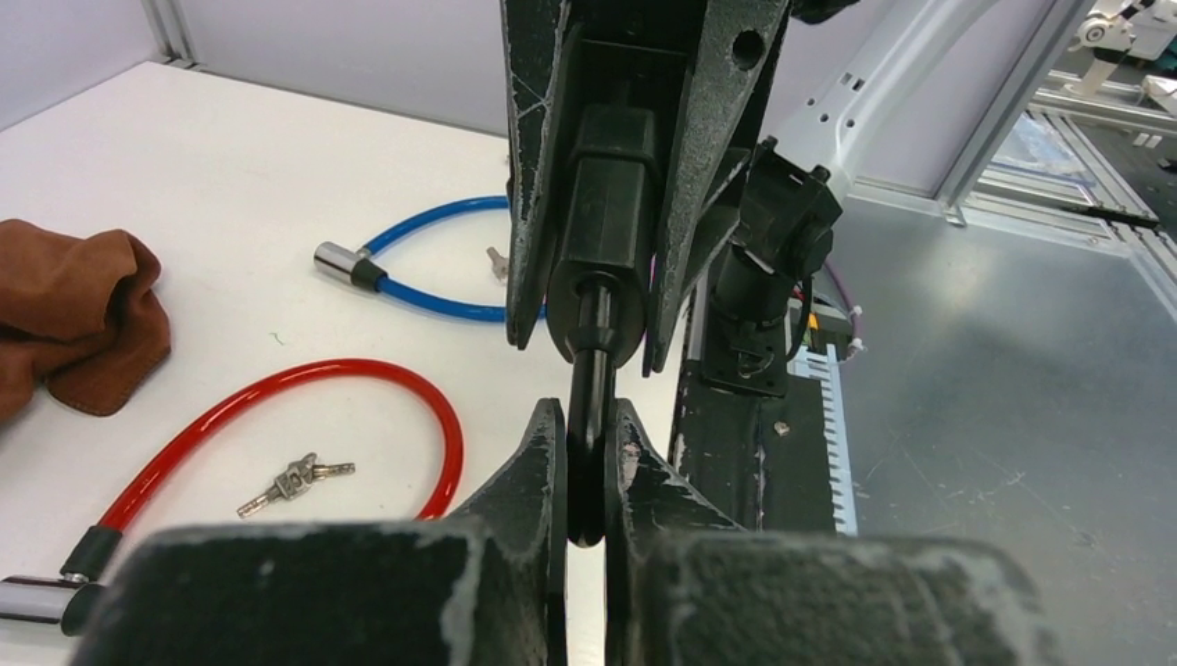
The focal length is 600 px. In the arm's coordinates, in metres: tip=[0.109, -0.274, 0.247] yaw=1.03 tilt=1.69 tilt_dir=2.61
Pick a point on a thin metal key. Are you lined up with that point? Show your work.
Thin metal key: pixel (304, 472)
Going straight down, the gripper lands at: (590, 409)
Error right in the image ≈ -0.159 m
Error up in the image ≈ 0.118 m, after correcting for the viewing angle (in raw pixels, the point is below the landing spot)
Image right, in the arm's axes = (cos(yaw), sin(yaw)) = (cos(1.03), sin(1.03)) = (0.515, 0.857)
Image up, in the arm's axes = (-sin(yaw), cos(yaw)) = (-0.857, 0.515)
Move = error right * image right + error up * image up = -0.159 * (0.515, 0.857) + 0.118 * (-0.857, 0.515) = (-0.183, -0.075) m
Goal = tip + move = (0.109, -0.274) + (-0.183, -0.075) = (-0.074, -0.349) m
Length of the move = sqrt((-0.183)^2 + (-0.075)^2) = 0.198 m
Lined up (within 0.02 m)? 0.198 >= 0.02, so no
